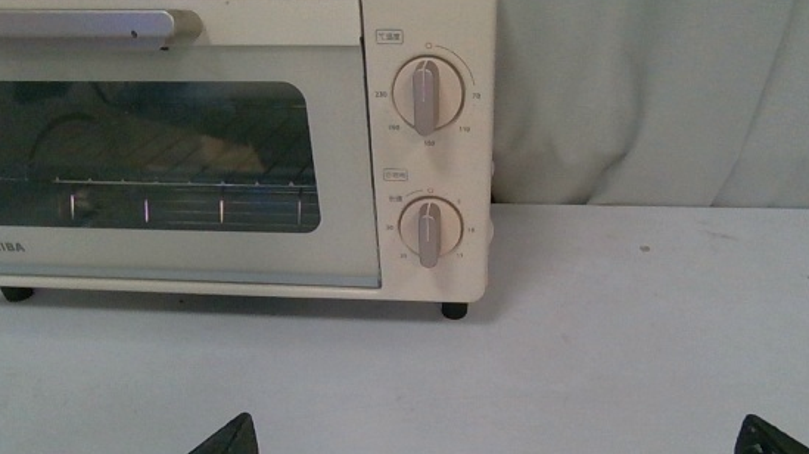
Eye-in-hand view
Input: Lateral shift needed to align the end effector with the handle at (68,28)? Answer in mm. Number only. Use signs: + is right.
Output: -181
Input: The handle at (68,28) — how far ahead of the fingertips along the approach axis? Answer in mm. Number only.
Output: 221
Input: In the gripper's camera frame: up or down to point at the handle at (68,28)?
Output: up
